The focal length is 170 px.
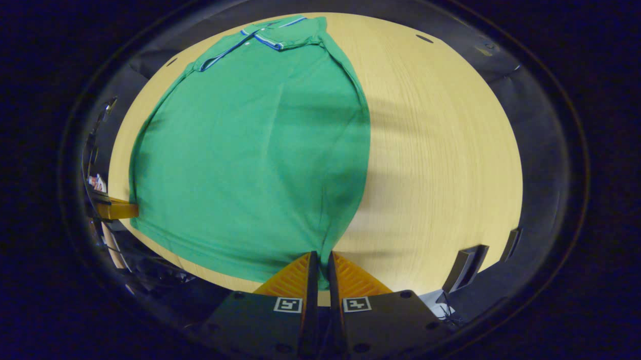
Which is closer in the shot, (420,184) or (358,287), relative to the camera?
(358,287)

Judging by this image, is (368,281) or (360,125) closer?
(368,281)

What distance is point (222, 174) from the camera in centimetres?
13.8

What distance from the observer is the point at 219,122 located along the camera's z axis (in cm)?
14.6

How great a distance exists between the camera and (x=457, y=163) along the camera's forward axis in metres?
0.13

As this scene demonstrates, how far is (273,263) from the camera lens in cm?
12.9

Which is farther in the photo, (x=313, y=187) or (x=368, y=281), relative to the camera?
(x=313, y=187)

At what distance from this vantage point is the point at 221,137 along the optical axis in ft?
0.47

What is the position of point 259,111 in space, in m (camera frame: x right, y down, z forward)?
(-0.062, -0.080, 0.145)

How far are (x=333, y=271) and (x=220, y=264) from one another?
4.95 inches

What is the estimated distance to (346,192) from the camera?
0.14 meters

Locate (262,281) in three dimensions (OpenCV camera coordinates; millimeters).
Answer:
(-59, 117, 126)

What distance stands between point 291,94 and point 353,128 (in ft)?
0.25

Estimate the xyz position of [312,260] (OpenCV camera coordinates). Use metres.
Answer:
(-0.007, 0.072, 0.115)

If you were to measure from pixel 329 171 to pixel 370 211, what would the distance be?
52 millimetres

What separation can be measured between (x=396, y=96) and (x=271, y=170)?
0.16 meters

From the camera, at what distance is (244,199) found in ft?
0.44

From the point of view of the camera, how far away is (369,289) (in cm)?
7.4

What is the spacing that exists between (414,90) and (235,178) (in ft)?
0.76

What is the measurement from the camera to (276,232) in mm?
132

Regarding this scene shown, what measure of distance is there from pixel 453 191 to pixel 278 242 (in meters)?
0.18
